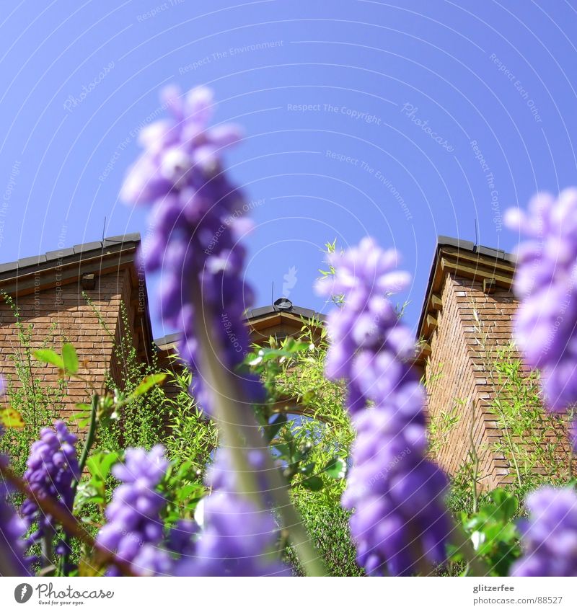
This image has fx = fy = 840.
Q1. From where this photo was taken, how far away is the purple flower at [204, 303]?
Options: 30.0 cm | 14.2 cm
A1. 14.2 cm

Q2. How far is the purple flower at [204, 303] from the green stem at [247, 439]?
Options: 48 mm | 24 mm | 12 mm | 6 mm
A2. 24 mm

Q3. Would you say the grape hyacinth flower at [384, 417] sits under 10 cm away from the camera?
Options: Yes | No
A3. No

